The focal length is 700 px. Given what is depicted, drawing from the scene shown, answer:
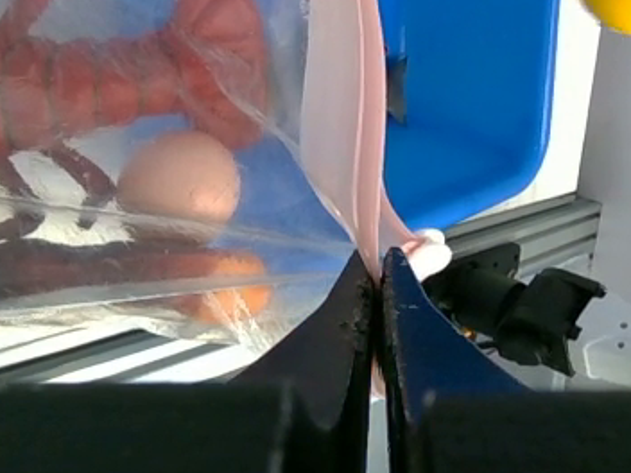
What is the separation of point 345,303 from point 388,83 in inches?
18.26

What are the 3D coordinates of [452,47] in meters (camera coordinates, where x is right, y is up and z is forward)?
(0.107, 0.149, 0.530)

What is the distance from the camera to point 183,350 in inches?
19.79

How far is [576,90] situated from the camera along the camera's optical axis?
796mm

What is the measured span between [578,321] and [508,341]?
70 mm

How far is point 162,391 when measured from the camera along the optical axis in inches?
1.43

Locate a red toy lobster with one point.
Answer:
[76,70]

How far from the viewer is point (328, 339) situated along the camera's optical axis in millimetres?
98

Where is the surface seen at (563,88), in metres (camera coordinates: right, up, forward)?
(0.285, 0.171, 0.774)

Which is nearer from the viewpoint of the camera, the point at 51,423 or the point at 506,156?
the point at 51,423

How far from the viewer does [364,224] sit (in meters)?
0.14

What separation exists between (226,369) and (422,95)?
261mm

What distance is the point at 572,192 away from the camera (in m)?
0.88

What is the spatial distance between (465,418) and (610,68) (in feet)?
3.08

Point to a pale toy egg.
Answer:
(178, 180)

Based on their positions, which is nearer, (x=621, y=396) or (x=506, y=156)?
(x=621, y=396)

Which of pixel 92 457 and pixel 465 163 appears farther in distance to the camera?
pixel 465 163

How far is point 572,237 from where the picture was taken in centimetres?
87.9

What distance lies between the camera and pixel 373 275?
0.433 ft
